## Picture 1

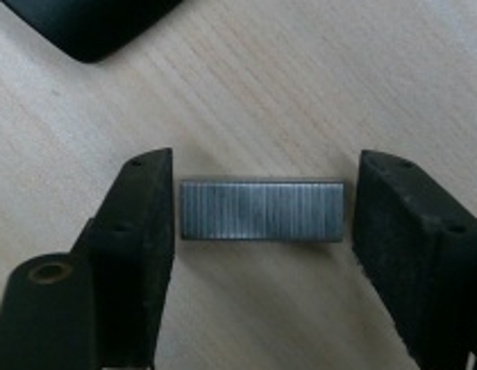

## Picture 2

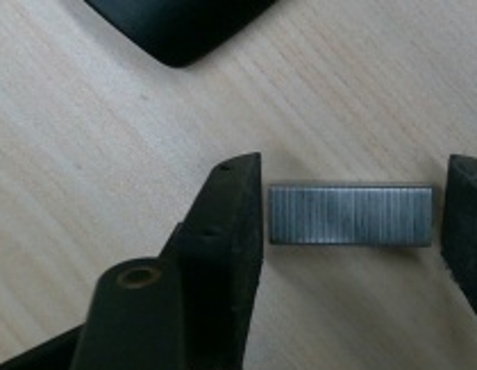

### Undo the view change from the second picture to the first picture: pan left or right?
left

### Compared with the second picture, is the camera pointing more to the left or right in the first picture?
right

